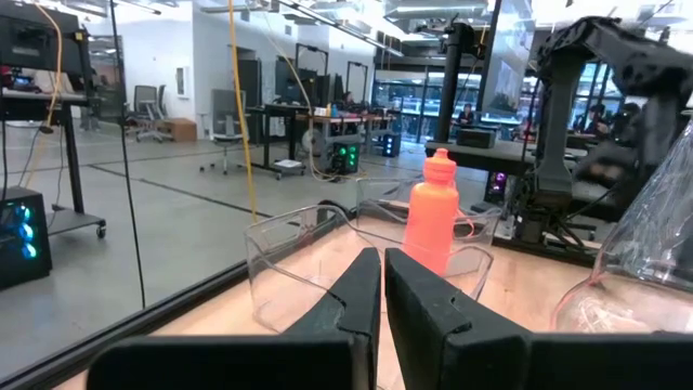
How far is the point at (185, 133) from where the picture was taken?
A. 8735 millimeters B. 13379 millimeters C. 20490 millimeters D. 5704 millimeters
Answer:
D
How far is the point at (361, 57) from where the picture was taken?
A. 715 millimeters B. 5510 millimeters C. 1413 millimeters D. 2790 millimeters
Answer:
B
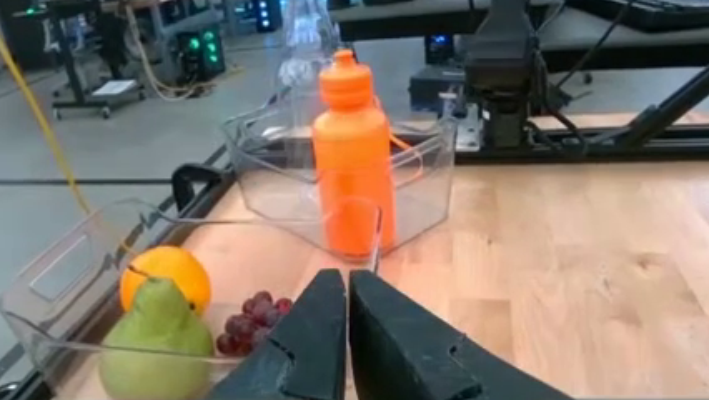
How far is the point at (213, 299) from where the picture was taken?
A. 496 millimeters B. 137 millimeters C. 323 millimeters D. 211 millimeters
Answer:
A
How far is the point at (4, 264) from where the picture was taken?
A. 2169 millimeters B. 1122 millimeters
Answer:
A
